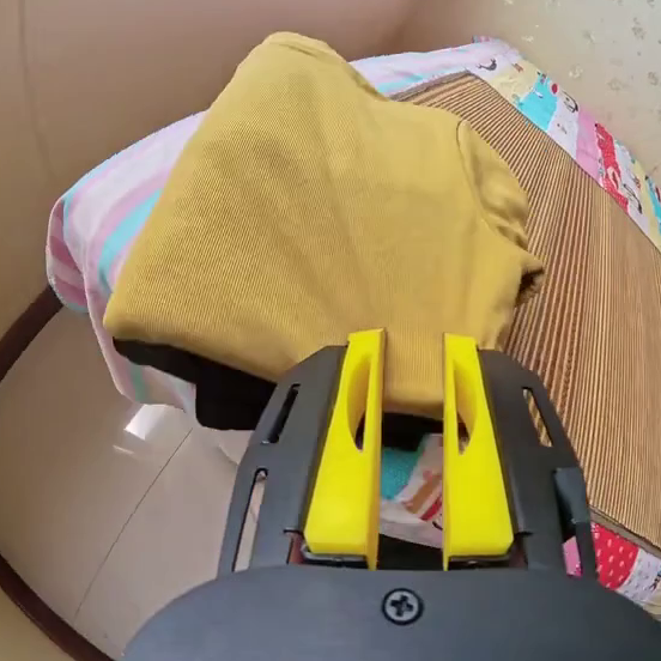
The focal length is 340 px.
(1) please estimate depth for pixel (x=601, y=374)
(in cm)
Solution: 38 centimetres.
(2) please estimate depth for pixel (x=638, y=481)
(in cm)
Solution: 30 centimetres.
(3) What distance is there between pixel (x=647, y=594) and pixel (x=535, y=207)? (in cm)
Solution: 70 centimetres.
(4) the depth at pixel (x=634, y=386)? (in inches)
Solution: 15 inches.
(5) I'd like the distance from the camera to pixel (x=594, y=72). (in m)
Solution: 1.03 metres.
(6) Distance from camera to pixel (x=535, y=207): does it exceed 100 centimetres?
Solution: No.
